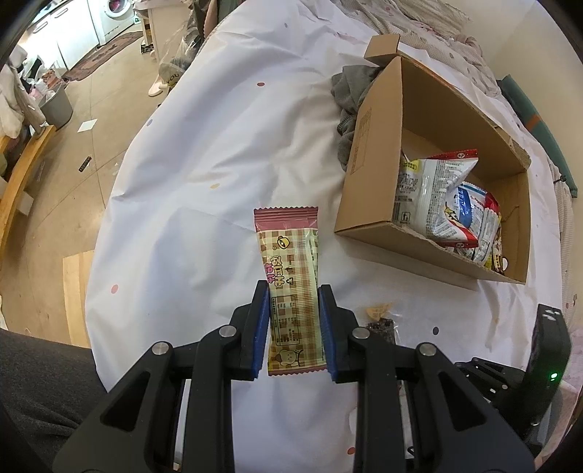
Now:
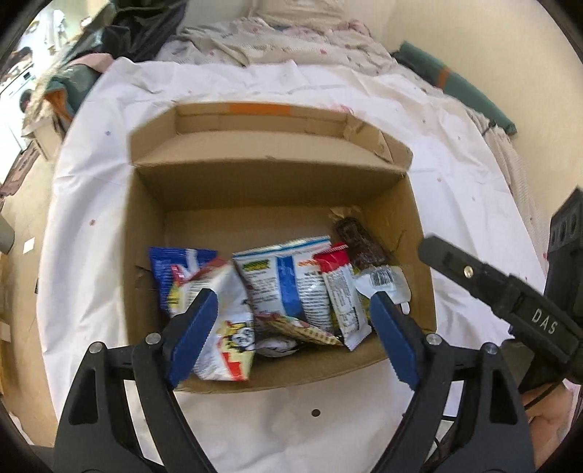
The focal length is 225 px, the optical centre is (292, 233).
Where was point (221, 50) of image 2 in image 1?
[364, 14]
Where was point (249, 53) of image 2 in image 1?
[391, 28]
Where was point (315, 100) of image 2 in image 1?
hidden
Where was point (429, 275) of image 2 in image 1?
[528, 241]
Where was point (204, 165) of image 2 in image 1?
[446, 92]
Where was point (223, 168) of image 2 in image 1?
[452, 102]
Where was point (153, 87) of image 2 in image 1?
[320, 14]
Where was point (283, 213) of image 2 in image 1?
hidden
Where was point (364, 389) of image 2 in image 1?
[465, 323]
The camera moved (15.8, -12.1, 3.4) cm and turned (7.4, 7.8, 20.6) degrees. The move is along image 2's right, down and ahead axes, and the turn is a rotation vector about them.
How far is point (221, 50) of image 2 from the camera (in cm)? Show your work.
Same point in image 1: (364, 14)
Lens distortion: too large to triangulate
Depth by eye ≈ 57.4 cm
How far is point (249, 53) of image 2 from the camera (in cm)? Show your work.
Same point in image 1: (391, 28)
Lens distortion: too large to triangulate
Depth by eye ≈ 57.9 cm
